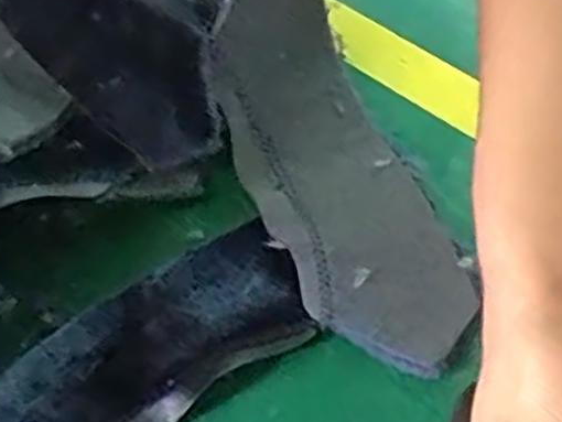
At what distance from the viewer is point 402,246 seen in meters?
0.539

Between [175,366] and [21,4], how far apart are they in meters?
0.261

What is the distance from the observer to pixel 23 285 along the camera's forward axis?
1.911 ft

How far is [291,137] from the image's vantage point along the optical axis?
60.1 centimetres

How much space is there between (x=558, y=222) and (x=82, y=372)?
33.3 cm

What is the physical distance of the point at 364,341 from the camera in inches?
20.22

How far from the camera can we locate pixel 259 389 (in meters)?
0.513

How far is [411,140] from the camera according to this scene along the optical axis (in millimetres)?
603

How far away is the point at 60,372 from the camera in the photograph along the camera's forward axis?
0.532 m

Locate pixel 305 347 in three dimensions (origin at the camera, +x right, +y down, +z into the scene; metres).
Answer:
(0.016, 0.084, 0.522)

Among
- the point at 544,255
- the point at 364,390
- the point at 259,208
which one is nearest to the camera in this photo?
the point at 544,255

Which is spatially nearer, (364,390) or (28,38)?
(364,390)

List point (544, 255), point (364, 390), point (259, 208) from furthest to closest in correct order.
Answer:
point (259, 208), point (364, 390), point (544, 255)

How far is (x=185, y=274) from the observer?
0.561 metres

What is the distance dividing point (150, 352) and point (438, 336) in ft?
0.576

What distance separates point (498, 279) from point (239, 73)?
319 millimetres

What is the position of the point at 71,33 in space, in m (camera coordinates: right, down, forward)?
(-0.134, -0.115, 0.584)

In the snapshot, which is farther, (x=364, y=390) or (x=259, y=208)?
(x=259, y=208)

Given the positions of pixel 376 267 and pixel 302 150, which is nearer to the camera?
pixel 376 267

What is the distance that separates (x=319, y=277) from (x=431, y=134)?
0.148 metres

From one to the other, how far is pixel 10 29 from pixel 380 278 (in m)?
0.292

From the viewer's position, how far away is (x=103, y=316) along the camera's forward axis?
0.553 metres

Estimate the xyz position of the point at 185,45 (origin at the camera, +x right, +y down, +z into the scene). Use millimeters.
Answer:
(-62, -110, 584)
